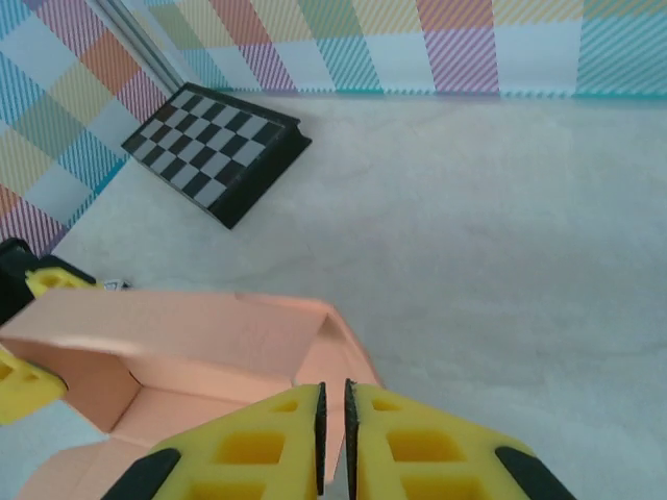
Seen from the camera, the surface at 517,152 lies at a depth of 17.7 inches.
From the viewpoint of this photo, the surface at 89,333 is 7.7 inches away.
Depth-wise, of the surface at 512,428 and the surface at 97,125, the nearer is the surface at 512,428.
In this image, the depth of the surface at 300,43 is roughly 24.5 inches.
The surface at 612,286 lies at roughly 13.4 inches from the camera.
The surface at 542,168 has a depth from the camera of 16.8 inches.
